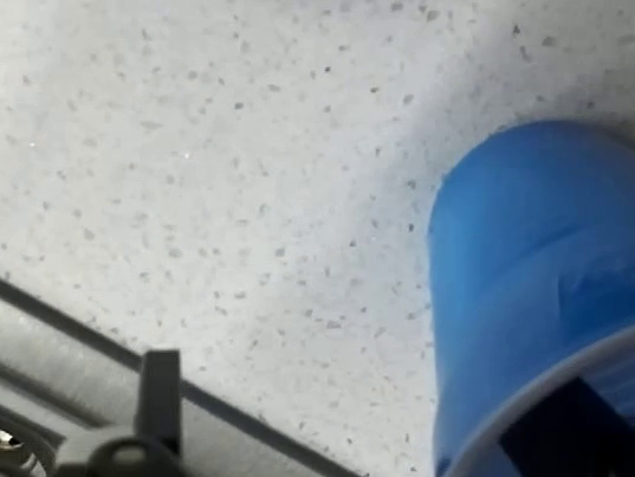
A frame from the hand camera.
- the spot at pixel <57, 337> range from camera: 10.1 inches.
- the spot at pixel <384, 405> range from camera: 10.6 inches.
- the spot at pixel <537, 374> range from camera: 5.1 inches.
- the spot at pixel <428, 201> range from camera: 9.4 inches.
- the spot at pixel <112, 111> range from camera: 8.9 inches.
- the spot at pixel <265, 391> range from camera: 10.5 inches.
